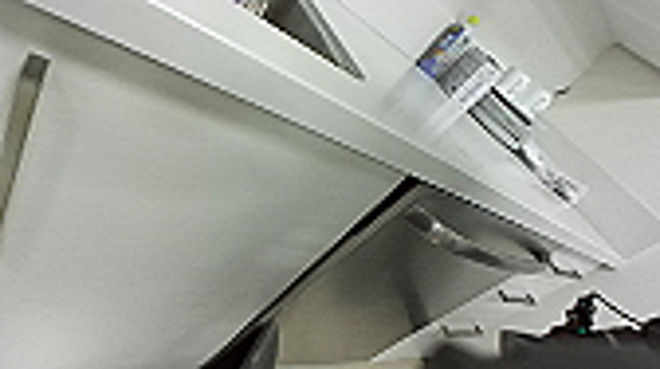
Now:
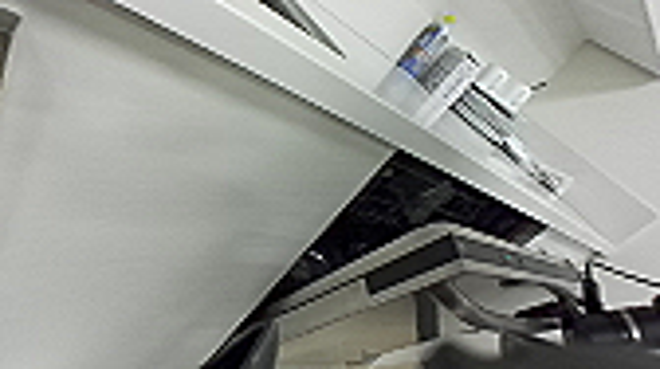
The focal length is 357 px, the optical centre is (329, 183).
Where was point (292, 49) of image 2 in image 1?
[312, 89]
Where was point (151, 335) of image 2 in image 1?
[165, 328]
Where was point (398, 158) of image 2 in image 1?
[409, 182]
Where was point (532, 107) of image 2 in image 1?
[552, 113]
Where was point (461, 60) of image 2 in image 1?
[481, 64]
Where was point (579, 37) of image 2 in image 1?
[607, 40]
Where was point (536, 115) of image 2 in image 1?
[556, 119]
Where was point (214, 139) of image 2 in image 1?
[232, 163]
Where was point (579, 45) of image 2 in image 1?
[606, 48]
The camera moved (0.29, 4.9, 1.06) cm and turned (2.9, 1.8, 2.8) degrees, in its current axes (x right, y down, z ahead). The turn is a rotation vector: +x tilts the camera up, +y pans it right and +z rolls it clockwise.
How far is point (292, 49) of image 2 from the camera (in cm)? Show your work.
Same point in image 1: (312, 89)
Lens distortion: small
With the camera's turn undone = (312, 89) rotated by (-2.9, -1.8, -2.8) degrees = (297, 109)
Disparity in y = 109 − 49 = 60 px
Pixels from centre = 109 − 183 = -74 px
Depth = (focal length × move down − pixels from centre × move ahead) ÷ disparity = (357 × 4.9 − (-74) × 1.06) ÷ 60 = (1749.3 − (-78.44)) ÷ 60 = 1827.74 ÷ 60 = 30.5 cm
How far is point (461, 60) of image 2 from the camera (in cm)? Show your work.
Same point in image 1: (481, 64)
Lens distortion: small
With the camera's turn undone = (481, 64) rotated by (-2.9, -1.8, -2.8) degrees = (460, 78)
Disparity in y = 78 − 60 = 18 px
Pixels from centre = 78 − 183 = -105 px
Depth = (focal length × move down − pixels from centre × move ahead) ÷ disparity = (357 × 4.9 − (-105) × 1.06) ÷ 18 = (1749.3 − (-111.3)) ÷ 18 = 1860.6 ÷ 18 = 103.4 cm
